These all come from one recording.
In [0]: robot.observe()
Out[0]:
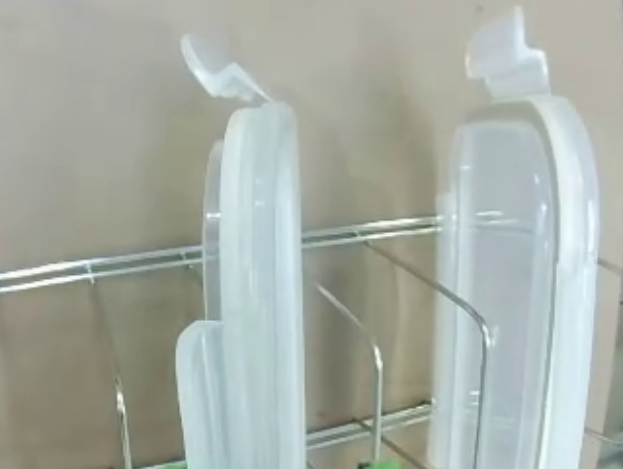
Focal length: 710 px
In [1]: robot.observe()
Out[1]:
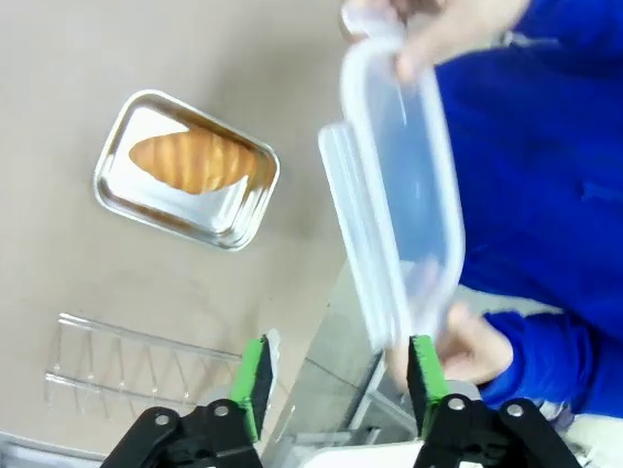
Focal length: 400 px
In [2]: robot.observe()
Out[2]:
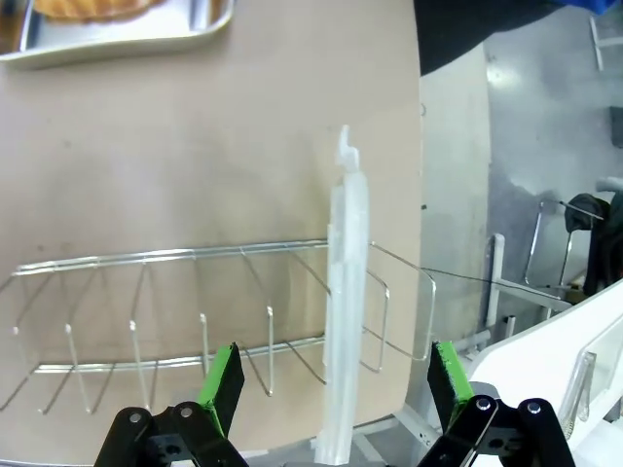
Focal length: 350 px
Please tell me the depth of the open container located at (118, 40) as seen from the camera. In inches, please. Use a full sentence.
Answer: The distance from the camera to the open container located at (118, 40) is 6.9in.
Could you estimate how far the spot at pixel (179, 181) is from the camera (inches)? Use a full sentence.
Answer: The spot at pixel (179, 181) is at a depth of 9.7in.
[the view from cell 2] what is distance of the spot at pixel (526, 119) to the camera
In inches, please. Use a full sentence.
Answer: Relative to the camera, the spot at pixel (526, 119) sits at a depth of 62.4in.
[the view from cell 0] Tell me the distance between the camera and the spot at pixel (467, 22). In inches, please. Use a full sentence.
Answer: The camera sees the spot at pixel (467, 22) at a depth of 11.9in.
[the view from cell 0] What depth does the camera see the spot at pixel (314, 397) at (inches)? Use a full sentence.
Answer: As far as I can tell, the spot at pixel (314, 397) is 11.9in from the camera.
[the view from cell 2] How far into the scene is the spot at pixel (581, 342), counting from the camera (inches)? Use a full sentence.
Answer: The estimated depth of the spot at pixel (581, 342) from the camera is 21.6in.
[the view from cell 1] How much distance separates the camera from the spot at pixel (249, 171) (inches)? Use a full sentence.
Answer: Looking through the camera, the spot at pixel (249, 171) is about 18.4in away.
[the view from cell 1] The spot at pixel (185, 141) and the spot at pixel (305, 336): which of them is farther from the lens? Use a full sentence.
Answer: From the camera's viewpoint, the farther of the spot at pixel (185, 141) and the spot at pixel (305, 336) is the spot at pixel (305, 336).
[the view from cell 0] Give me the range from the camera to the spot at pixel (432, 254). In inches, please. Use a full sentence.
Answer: Along the camera's viewing axis, the spot at pixel (432, 254) is 12.3in out.
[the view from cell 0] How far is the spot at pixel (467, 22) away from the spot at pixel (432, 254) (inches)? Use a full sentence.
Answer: The 3D distance between the spot at pixel (467, 22) and the spot at pixel (432, 254) comes to 4.1in.
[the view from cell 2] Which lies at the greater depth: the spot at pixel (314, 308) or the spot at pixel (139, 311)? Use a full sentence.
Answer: Of the pair the spot at pixel (314, 308) and the spot at pixel (139, 311), the one farther out is the spot at pixel (314, 308).
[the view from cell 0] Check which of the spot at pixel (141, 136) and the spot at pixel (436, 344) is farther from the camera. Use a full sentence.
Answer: Measured from the camera, the farther of the spot at pixel (141, 136) and the spot at pixel (436, 344) is the spot at pixel (436, 344).
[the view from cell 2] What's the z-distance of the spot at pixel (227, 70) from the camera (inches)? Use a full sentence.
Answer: In camera coordinates, the spot at pixel (227, 70) has a depth of 9.6in.
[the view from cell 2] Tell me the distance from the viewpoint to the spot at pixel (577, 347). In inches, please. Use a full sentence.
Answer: The spot at pixel (577, 347) appears at a camera distance of 21.4in.
